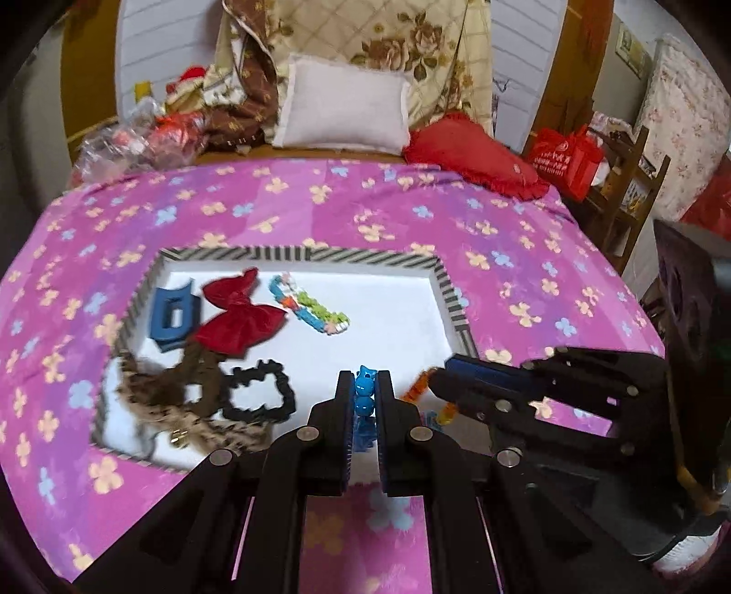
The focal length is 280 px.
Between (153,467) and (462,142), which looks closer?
(153,467)

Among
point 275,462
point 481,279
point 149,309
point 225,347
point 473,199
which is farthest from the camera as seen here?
point 473,199

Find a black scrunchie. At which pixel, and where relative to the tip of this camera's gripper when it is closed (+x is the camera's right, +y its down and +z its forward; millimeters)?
(261, 391), offset (-87, 35, 84)

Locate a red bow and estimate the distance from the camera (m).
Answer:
(238, 315), 0.232 m

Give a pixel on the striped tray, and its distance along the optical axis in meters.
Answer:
(293, 254), 0.288 meters

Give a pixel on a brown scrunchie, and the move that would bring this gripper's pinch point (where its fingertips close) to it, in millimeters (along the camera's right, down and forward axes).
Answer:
(178, 393), offset (-147, 33, 47)

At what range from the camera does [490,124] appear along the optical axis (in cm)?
77.3

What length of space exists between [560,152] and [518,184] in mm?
615

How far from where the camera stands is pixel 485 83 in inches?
25.89

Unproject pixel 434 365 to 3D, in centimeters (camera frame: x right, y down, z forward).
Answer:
(6.4, 5.5, 25.7)

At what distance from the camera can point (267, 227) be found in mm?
337

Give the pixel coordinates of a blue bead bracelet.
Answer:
[364,396]

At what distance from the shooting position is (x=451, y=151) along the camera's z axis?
629 mm

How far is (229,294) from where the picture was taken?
0.829ft

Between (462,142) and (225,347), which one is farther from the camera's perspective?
(462,142)

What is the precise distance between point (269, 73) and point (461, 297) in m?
0.83

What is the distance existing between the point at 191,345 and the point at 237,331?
0.04 meters

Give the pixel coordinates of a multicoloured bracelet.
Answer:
[311,306]

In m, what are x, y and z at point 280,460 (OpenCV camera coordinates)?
(-0.024, 0.042, 0.067)

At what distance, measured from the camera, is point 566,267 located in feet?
1.42

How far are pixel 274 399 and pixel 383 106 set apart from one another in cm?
84.5

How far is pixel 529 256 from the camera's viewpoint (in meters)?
0.43

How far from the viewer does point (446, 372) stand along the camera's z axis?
0.14 meters
